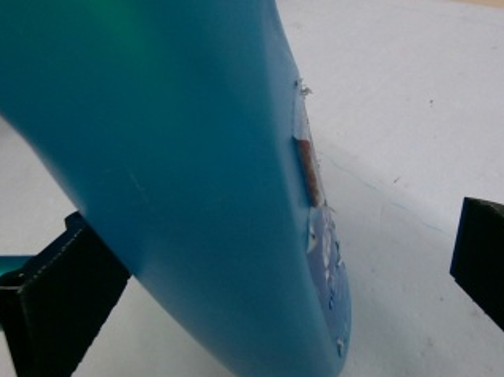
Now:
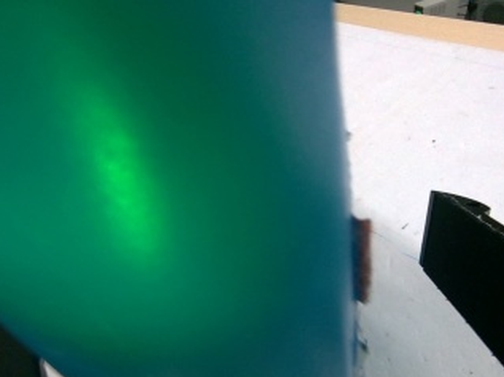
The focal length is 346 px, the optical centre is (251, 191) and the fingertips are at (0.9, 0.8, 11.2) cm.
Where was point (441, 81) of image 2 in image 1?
[445, 43]
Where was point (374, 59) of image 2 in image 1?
[382, 22]
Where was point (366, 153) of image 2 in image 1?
[366, 114]
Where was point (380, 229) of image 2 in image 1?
[374, 183]
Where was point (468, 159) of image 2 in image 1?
[462, 118]
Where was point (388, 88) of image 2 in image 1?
[393, 50]
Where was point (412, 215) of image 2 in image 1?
[405, 170]
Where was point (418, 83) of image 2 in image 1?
[423, 45]
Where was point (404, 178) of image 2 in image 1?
[400, 136]
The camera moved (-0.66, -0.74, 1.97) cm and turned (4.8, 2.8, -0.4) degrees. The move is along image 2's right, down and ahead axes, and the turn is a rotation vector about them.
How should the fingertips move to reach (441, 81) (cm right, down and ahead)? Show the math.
In image 1: (445, 43)
Lens distortion: small
Without the rotation = (445, 43) rotated by (-4.8, -2.8, 0.4) degrees = (419, 81)
Parallax in x = 419 − 441 = -22 px
Pixels from centre = 419 − 251 = 168 px
Depth = (focal length × move right − pixels from centre × move ahead) / parallax = (346 × (-0.66) − 168 × 1.97) / (-22) = (-228.36 − 330.96) / (-22) = -559.32 / (-22) = 25.4 cm
Right of the camera ≈ 14.1 cm
Down from the camera ≈ -8.1 cm
From the fingertips = (right, down, depth) − fingertips = (14.1, -8.1, 25.4) − (0.9, 0.8, 11.2) = (13.2, -8.9, 14.2) cm
Between the fingers? no
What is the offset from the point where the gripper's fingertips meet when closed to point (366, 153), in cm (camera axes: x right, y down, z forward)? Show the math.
In image 1: (366, 114)
Lens distortion: small
Without the rotation = (366, 114) rotated by (-4.8, -2.8, 0.4) degrees = (346, 146)
Parallax in x = 346 − 366 = -20 px
Pixels from centre = 346 − 251 = 95 px
Depth = (focal length × move right − pixels from centre × move ahead) / parallax = (346 × (-0.66) − 95 × 1.97) / (-20) = (-228.36 − 187.15) / (-20) = -415.51 / (-20) = 20.8 cm
Right of the camera = (x − centre x) × depth / focal length = (366 − 251) × 20.8 / 346 = 6.9 cm
Down from the camera = (y − centre y) × depth / focal length = (153 − 191) × 20.8 / 346 = -2.3 cm
From the fingertips = (right, down, depth) − fingertips = (6.9, -2.3, 20.8) − (0.9, 0.8, 11.2) = (6.0, -3.1, 9.6) cm
Between the fingers? no
